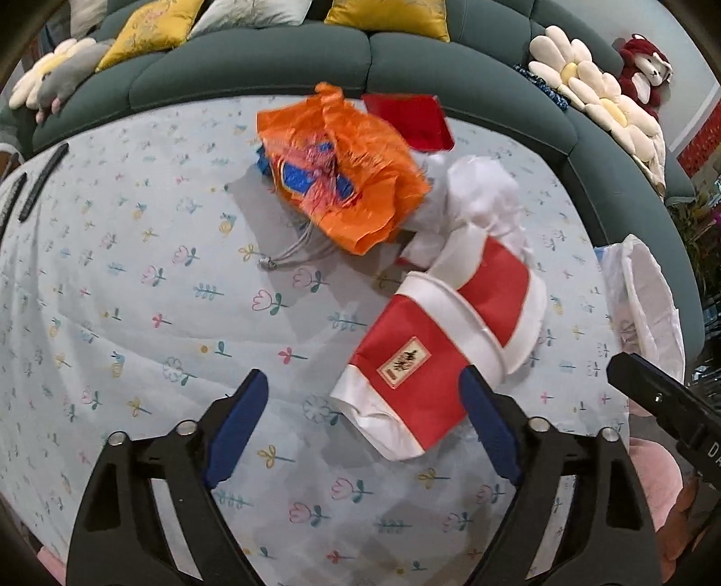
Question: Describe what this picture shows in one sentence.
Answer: A gripper with two dark fingers reaches over a table with a pale patterned cover, on which lie a crumpled orange bag and some red and white items, with a curved green sofa behind.

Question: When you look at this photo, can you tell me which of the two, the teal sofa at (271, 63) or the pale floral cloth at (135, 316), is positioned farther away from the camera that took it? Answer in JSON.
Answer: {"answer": "teal sofa"}

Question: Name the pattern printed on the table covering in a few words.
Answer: Small scattered flowers and leaves

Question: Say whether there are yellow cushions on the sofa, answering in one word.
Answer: Yes

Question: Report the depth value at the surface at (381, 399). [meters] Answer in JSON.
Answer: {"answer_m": 0.13}

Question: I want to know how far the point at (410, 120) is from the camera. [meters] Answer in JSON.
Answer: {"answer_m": 0.21}

